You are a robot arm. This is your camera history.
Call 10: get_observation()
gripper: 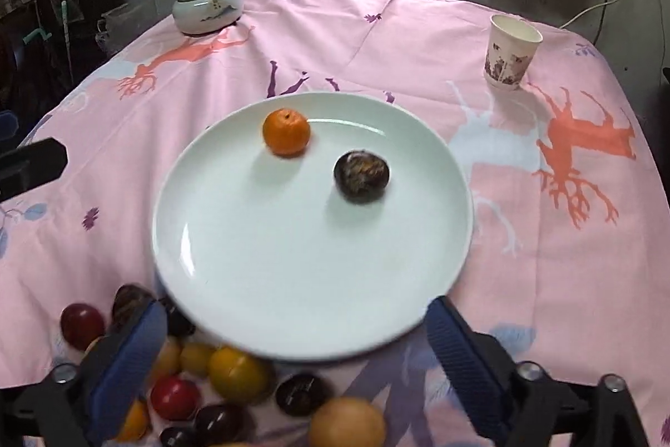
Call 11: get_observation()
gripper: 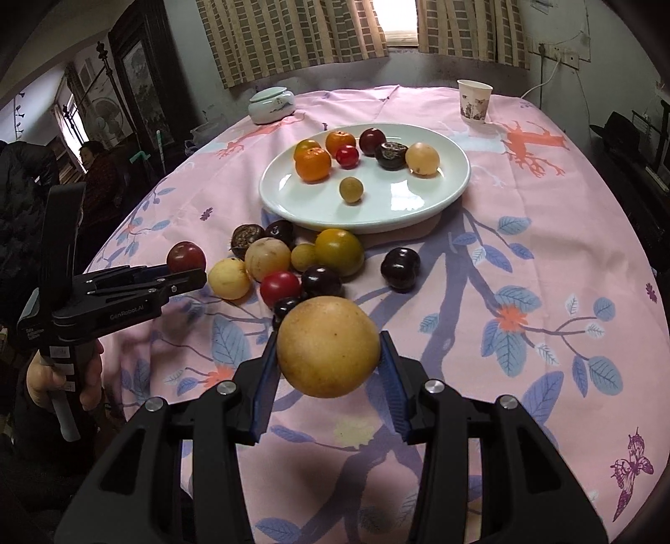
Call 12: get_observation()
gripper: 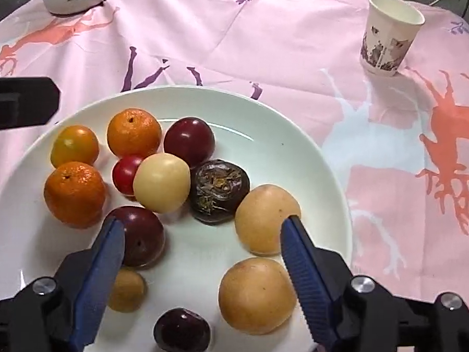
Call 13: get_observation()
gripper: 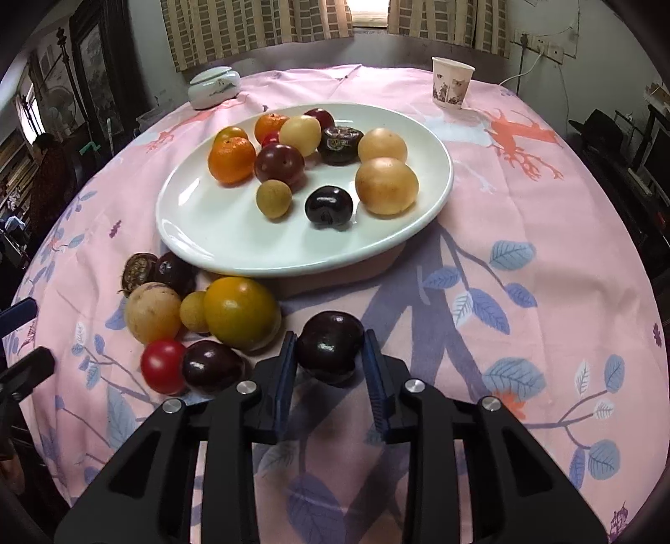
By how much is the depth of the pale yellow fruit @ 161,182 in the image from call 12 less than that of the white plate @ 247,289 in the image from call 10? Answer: 4.6 cm
